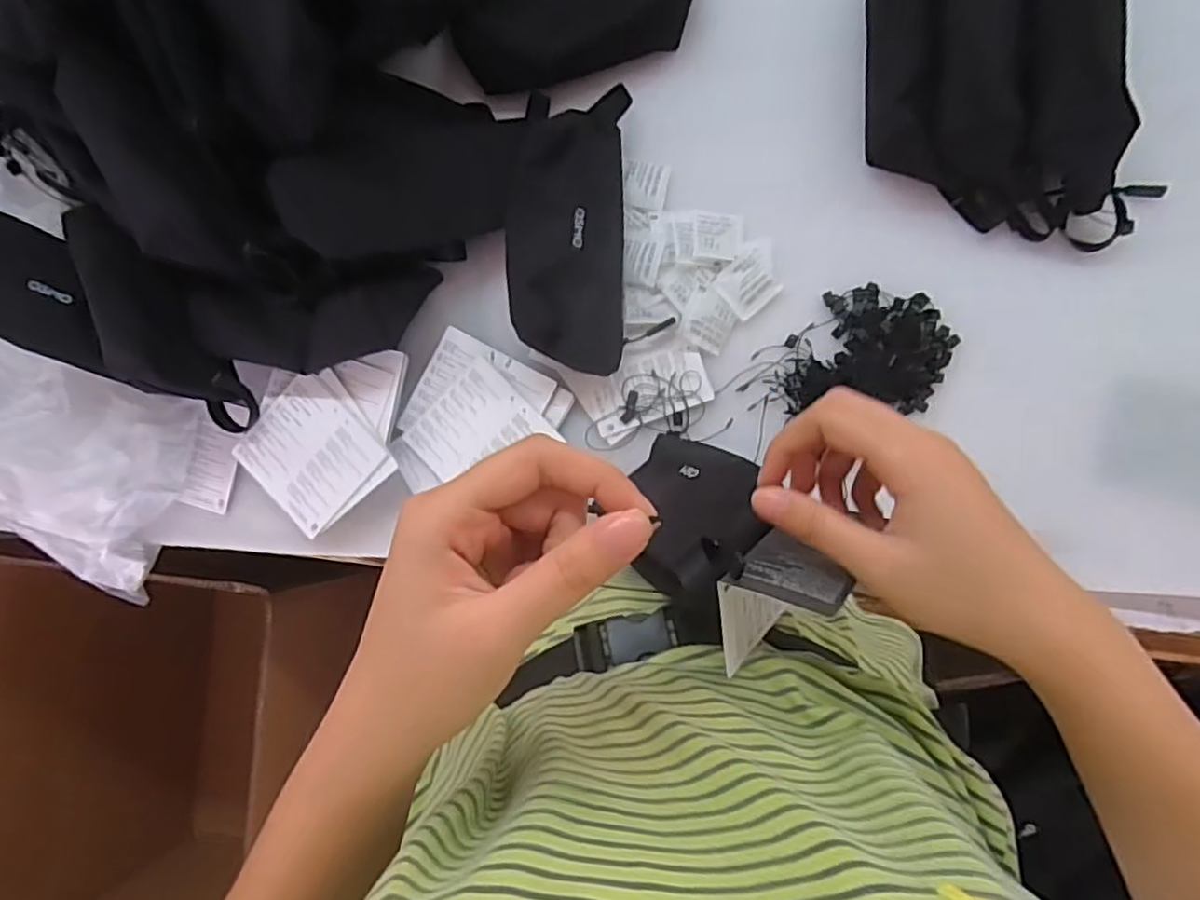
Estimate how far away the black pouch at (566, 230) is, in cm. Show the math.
Opposite edges: (615, 86), (605, 376)
True size ~ 21.2 cm
Apparent size = sqrt((615 - 605)**2 + (376 - 86)**2) = 290 px
Focal length ~ 690 px
Depth = focal length * true size / apparent size = 690 * 21.2 / 290 = 50.4 cm
